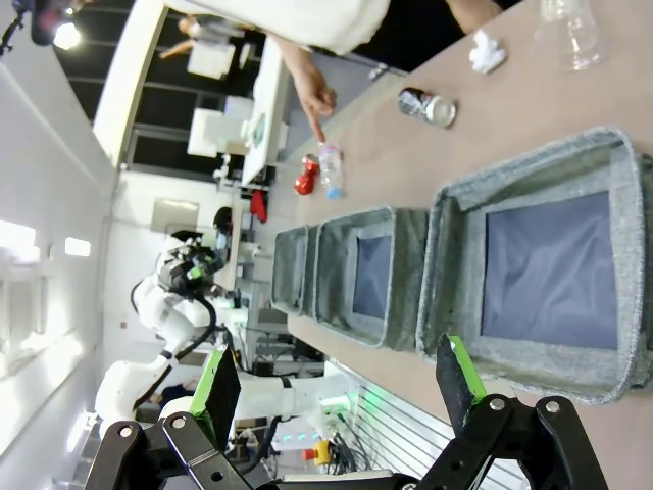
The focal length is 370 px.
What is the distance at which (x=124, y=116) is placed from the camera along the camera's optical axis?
527.5 centimetres

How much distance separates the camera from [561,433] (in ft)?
0.257

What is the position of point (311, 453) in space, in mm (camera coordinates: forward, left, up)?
(1091, 39, -637)

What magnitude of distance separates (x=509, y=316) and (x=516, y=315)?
0.036 ft

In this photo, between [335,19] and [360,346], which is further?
[360,346]

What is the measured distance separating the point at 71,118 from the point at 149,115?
287.1 cm

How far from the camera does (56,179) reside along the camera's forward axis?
2.936 m

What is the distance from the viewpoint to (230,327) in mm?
2338

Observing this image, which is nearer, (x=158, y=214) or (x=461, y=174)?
(x=461, y=174)

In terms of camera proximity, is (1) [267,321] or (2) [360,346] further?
(1) [267,321]

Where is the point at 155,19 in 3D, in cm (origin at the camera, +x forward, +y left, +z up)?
(521.5, 298.9, 420.1)

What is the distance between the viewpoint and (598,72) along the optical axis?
29.3cm

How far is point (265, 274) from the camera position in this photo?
3.108 metres

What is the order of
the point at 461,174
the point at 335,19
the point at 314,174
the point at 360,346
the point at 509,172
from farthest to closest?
the point at 314,174
the point at 360,346
the point at 335,19
the point at 461,174
the point at 509,172

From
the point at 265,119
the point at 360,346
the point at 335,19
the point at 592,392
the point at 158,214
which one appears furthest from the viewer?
the point at 158,214

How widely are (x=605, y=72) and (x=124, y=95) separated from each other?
6617mm

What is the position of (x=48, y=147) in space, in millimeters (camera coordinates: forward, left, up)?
(2587, 2459, 971)

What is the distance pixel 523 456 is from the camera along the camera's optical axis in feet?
0.297

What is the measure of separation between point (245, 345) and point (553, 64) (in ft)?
7.314

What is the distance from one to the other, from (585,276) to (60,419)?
4.326m

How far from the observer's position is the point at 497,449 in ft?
0.291

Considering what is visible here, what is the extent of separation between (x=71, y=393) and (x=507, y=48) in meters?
4.723

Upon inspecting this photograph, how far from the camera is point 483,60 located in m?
0.444
